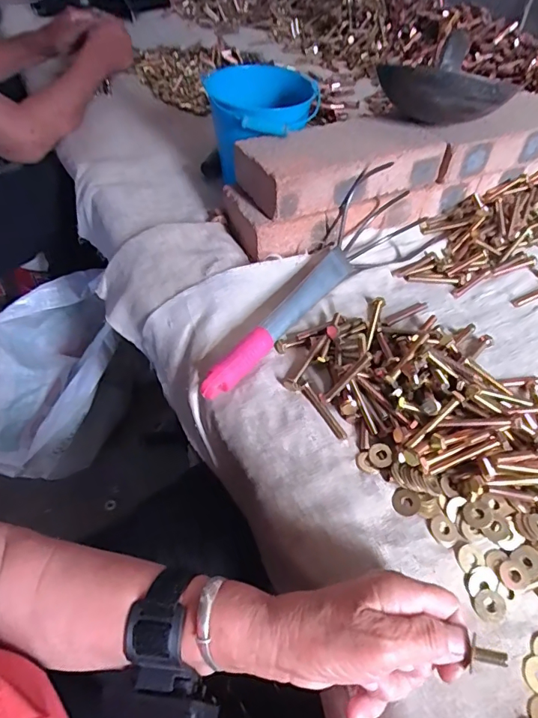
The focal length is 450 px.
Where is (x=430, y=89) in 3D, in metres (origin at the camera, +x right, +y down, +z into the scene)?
(0.175, -0.292, 0.493)

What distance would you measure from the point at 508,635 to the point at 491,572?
0.131 feet

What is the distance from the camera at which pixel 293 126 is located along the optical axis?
54.3 cm

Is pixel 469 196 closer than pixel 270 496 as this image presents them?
No

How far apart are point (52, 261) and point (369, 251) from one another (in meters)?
0.606

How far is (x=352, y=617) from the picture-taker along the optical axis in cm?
25.2

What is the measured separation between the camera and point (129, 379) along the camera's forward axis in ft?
3.440

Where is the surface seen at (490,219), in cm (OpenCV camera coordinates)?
(28.0, -17.6, 57.5)

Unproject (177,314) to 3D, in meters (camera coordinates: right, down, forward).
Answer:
(-0.096, -0.047, 0.475)

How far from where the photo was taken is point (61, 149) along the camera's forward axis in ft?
2.238

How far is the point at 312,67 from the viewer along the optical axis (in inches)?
38.61

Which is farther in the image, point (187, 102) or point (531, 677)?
point (187, 102)

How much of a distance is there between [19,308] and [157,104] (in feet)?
1.400

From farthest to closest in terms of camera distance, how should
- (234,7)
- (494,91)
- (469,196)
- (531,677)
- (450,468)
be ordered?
(234,7)
(469,196)
(494,91)
(450,468)
(531,677)

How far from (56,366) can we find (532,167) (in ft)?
2.773

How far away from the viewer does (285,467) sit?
0.384 metres

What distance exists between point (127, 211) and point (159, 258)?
0.383ft

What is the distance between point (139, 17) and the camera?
1.089 m

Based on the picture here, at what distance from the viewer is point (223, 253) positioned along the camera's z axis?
517 mm

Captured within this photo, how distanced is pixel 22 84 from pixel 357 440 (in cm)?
89.3

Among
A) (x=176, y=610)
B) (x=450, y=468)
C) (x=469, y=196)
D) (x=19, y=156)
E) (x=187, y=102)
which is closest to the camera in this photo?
(x=176, y=610)

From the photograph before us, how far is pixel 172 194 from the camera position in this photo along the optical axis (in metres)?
0.615

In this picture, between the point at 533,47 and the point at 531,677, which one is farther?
the point at 533,47
